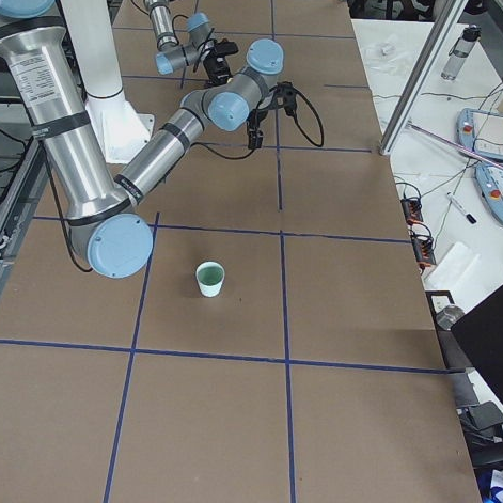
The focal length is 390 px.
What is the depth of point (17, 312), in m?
1.08
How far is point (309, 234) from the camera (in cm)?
123.7
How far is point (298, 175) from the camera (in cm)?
138.6
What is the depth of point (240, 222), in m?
1.26
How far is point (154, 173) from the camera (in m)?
0.86
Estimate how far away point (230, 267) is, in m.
1.17
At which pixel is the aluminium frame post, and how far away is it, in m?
(453, 9), 1.016 m
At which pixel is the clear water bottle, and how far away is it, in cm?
(462, 47), 181.4 cm
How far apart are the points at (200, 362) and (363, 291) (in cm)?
50.7
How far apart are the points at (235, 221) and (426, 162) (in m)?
0.88
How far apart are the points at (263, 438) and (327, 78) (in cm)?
147.3
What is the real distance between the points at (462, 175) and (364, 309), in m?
0.83
